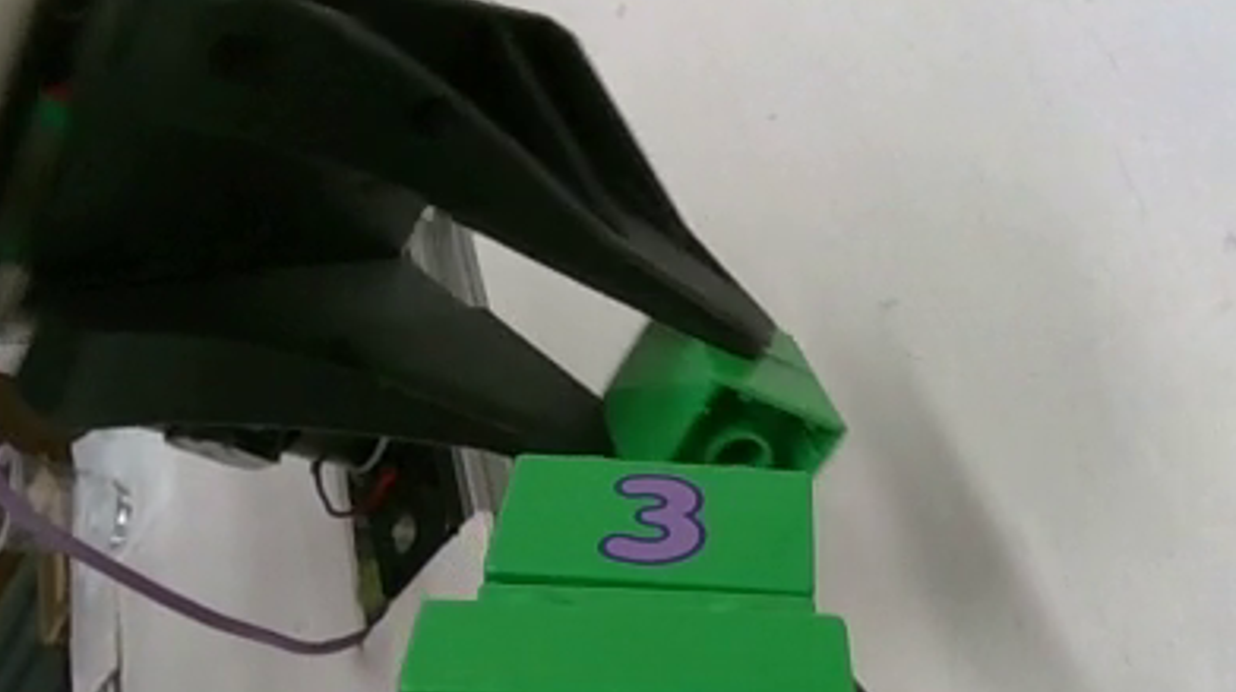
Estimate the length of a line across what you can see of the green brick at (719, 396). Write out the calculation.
Actual span: about 4.5 cm
Opposite edges: (611, 388), (832, 405)
Apparent span = sqrt((832 - 611)^2 + (405 - 388)^2) = 222 px
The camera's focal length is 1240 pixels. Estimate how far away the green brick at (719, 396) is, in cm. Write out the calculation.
Distance from the camera = focal length * actual span / apparent span = 1240 * 4.5 / 222 = 25.1 cm
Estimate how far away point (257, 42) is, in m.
0.177
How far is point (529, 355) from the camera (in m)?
0.261
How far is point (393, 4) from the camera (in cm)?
20.9
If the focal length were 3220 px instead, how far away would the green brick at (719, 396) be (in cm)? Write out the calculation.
Distance from the camera = focal length * actual span / apparent span = 3220 * 4.5 / 222 = 65.3 cm
